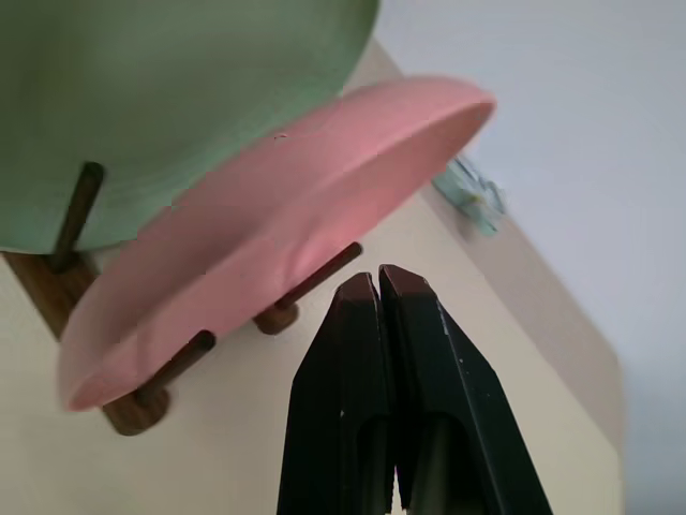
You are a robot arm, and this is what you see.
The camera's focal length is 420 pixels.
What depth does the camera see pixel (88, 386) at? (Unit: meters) From the lens, pixel (88, 386) is about 0.112 m away.
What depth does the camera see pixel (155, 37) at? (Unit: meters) From the lens, pixel (155, 37) is about 0.168 m away.
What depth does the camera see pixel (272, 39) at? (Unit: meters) From the lens, pixel (272, 39) is about 0.202 m away.
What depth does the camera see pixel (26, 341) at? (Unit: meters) From the lens, pixel (26, 341) is about 0.190 m away.
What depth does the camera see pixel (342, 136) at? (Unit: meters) From the lens, pixel (342, 136) is about 0.095 m away.
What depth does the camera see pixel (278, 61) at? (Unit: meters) From the lens, pixel (278, 61) is about 0.212 m away.
